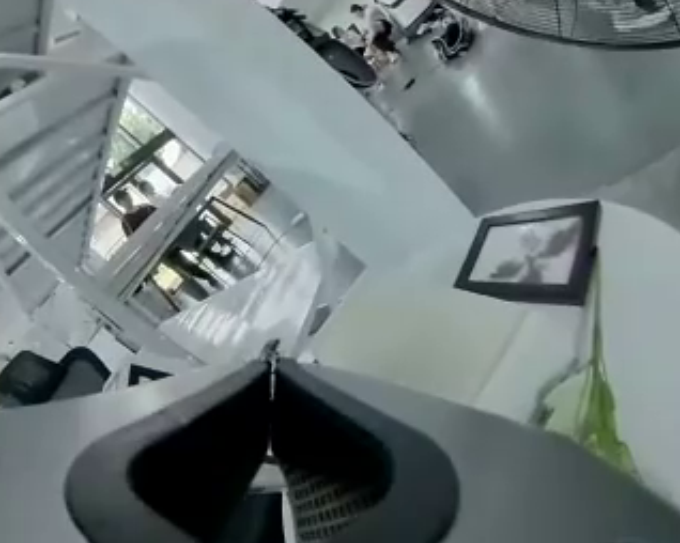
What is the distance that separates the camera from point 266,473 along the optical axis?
9.89 inches

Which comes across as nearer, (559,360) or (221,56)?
(559,360)

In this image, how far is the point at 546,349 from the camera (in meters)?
0.23

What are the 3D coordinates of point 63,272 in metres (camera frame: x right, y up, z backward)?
(-0.444, -0.022, -0.412)

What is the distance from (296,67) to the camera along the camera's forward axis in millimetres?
587

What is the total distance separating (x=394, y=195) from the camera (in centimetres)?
71.6

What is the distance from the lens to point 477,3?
0.46 metres

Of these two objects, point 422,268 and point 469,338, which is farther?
point 422,268

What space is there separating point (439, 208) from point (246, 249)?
3.13m

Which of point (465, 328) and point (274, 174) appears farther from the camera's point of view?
point (274, 174)

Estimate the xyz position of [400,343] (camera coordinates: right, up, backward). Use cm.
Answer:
(6.0, -7.1, -32.5)

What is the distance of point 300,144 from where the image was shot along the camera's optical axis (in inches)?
25.30

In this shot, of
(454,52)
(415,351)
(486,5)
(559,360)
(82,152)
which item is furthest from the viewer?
(454,52)

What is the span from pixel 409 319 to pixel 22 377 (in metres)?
1.15

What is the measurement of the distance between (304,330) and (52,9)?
1326 mm

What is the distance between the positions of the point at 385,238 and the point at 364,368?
0.49m

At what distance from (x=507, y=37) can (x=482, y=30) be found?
0.44m

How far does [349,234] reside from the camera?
797 millimetres

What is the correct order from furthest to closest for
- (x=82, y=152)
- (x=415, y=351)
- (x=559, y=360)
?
(x=82, y=152), (x=415, y=351), (x=559, y=360)

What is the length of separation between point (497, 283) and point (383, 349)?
14.6 centimetres

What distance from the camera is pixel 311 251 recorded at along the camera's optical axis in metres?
1.04

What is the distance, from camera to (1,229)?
676 millimetres

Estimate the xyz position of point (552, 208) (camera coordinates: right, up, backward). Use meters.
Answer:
(0.247, 0.063, -0.345)
